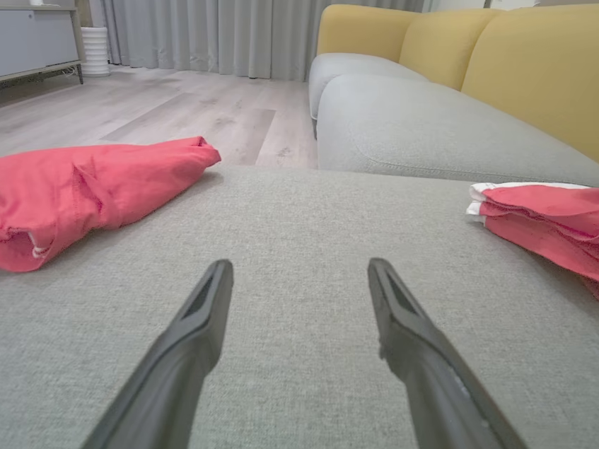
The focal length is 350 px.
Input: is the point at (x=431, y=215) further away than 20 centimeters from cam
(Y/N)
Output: Y.
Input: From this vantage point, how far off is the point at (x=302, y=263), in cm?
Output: 25 centimeters or so.
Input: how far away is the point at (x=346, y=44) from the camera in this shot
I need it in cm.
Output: 264 centimeters from the camera.
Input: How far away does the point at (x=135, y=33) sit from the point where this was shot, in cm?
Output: Approximately 340 centimeters.
